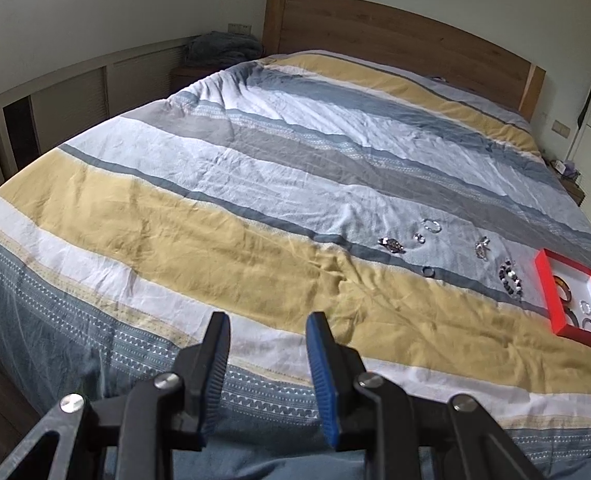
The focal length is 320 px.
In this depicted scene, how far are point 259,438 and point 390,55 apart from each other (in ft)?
6.61

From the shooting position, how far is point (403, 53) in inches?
64.02

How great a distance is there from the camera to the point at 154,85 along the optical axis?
1.58 m

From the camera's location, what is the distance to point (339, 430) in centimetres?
6.8

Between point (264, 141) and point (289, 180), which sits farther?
point (264, 141)

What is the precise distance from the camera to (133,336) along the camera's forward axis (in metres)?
0.30

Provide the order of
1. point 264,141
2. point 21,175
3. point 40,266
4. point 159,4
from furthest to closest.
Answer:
point 159,4
point 264,141
point 21,175
point 40,266

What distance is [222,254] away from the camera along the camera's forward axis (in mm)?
426

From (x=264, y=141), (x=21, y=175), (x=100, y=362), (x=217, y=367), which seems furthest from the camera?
(x=264, y=141)

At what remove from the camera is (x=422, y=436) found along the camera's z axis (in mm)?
66

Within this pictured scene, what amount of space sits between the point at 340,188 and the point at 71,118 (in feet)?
4.22

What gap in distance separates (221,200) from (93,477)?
0.49 meters

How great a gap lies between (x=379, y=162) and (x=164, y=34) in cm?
152.1

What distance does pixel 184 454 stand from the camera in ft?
0.80

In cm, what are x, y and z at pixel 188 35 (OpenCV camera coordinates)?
(-65.6, -131.2, 164.9)

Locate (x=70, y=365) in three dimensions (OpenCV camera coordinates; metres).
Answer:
(-0.256, 0.148, 0.280)

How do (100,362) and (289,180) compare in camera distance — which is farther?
(289,180)

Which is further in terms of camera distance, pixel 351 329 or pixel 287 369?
pixel 351 329

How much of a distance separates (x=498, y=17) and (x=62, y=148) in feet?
7.49

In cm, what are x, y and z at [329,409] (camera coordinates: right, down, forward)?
(1.0, 4.5, 7.5)

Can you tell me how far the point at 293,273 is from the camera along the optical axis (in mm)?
430

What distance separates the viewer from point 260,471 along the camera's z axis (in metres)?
0.24

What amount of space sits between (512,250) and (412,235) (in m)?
0.27
